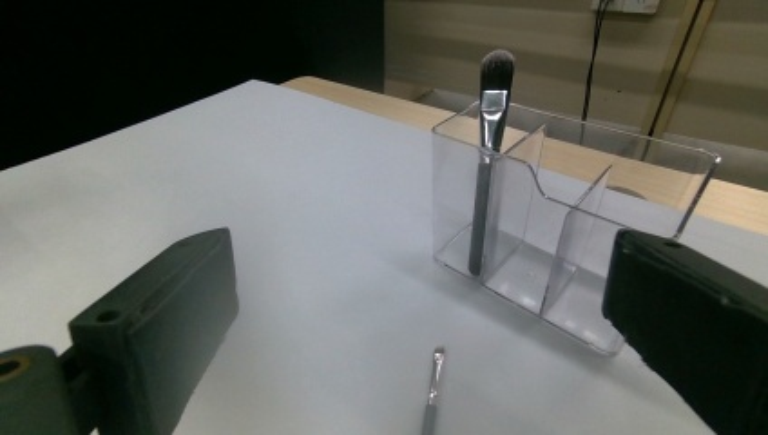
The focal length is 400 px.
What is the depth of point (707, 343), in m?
0.06
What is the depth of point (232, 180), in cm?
39.0
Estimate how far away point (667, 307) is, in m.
0.07
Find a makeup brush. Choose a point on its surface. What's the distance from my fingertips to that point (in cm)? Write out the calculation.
Where the fingertips would meet: at (414, 239), depth ~ 11.2 cm
Makeup brush: at (497, 73), depth ~ 24.1 cm
Ahead = object depth - fingertip depth = 24.1 - 11.2 = 12.9 cm
Right of the fingertips ~ 6.1 cm
Down from the fingertips ~ -9.4 cm
Total distance = sqrt(ahead**2 + right**2 + down**2) = sqrt(12.9**2 + 6.1**2 + (-9.4)**2) = 17.1 cm
